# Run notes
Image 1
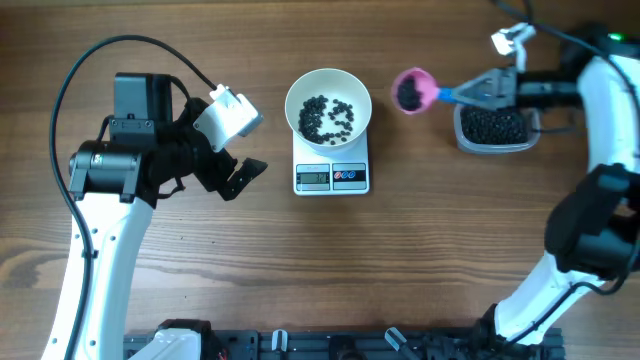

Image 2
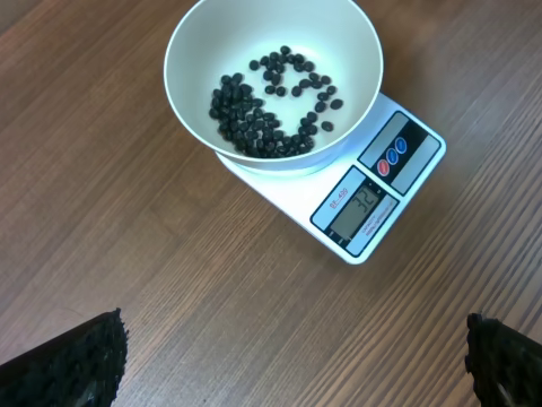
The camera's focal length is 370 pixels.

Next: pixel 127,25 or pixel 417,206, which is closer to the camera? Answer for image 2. Pixel 417,206.
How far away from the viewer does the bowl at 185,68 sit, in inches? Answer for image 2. About 12.3 in.
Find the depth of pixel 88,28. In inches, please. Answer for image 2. About 17.2 in.
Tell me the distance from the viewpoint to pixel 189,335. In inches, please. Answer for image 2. About 13.1 in.
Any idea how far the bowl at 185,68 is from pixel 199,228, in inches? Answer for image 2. About 5.7 in.
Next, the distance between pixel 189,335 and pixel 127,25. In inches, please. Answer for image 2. About 13.7 in.
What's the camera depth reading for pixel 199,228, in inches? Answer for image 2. About 14.1 in.
